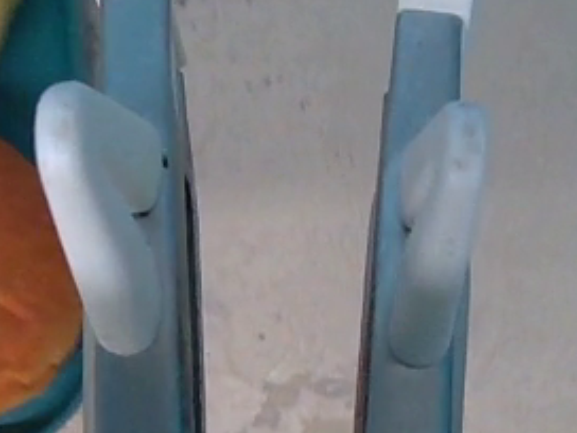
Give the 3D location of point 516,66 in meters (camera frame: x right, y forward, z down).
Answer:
(0.080, 0.300, -0.052)

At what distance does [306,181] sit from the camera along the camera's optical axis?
0.283 m

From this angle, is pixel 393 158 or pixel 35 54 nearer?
pixel 393 158

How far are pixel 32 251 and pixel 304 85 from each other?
4.48 inches

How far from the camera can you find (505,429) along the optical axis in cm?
26.9

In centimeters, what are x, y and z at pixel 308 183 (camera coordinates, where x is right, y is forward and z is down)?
(0.7, 28.3, -1.1)

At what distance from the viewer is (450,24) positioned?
0.085 meters

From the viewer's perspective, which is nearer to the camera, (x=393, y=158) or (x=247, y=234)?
(x=393, y=158)

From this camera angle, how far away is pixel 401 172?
0.078m

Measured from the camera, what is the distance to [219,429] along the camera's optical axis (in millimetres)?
260

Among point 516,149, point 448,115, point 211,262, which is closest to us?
point 448,115

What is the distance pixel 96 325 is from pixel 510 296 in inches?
8.94

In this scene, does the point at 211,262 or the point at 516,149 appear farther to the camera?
the point at 516,149

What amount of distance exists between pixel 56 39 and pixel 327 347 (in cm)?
13.7

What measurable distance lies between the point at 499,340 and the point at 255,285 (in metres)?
0.083

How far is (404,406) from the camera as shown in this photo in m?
0.073

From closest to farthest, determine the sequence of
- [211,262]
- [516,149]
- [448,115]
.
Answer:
[448,115], [211,262], [516,149]

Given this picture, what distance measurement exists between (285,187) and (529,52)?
0.331ft

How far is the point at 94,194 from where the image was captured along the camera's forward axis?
0.221 feet

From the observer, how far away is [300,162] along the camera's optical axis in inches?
11.19

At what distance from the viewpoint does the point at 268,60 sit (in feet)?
0.958

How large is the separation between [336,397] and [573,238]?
99 millimetres

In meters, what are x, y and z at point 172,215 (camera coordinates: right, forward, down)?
(-0.011, 0.081, 0.000)
